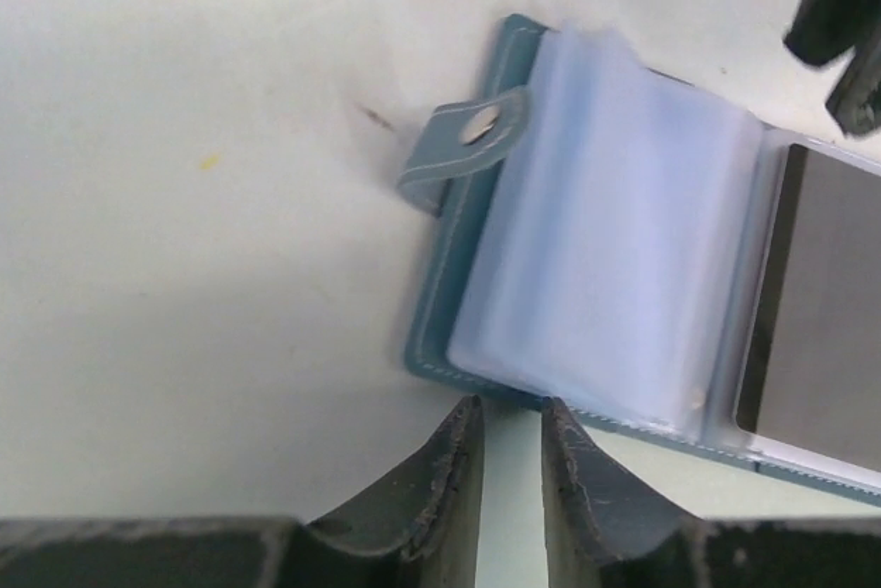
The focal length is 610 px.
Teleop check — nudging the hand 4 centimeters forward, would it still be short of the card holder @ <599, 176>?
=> yes
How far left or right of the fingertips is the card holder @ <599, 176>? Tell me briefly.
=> It's 2.4 centimeters right.
